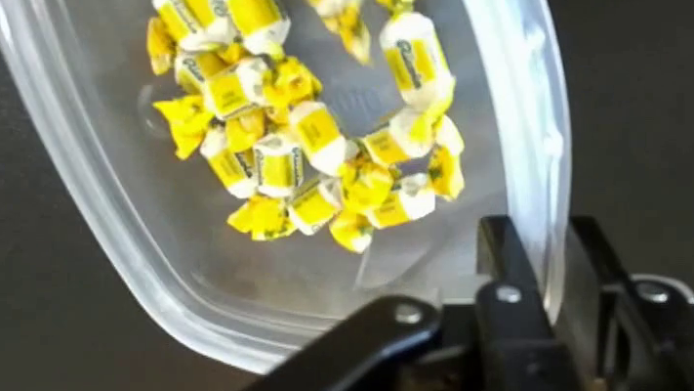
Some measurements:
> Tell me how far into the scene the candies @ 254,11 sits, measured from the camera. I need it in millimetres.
approximately 212 millimeters
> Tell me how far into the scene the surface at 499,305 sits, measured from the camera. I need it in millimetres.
approximately 123 millimeters
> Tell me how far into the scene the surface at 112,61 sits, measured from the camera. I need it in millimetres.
approximately 249 millimeters
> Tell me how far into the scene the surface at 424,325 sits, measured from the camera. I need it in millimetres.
approximately 117 millimeters
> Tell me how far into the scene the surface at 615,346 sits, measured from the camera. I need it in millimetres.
approximately 127 millimeters
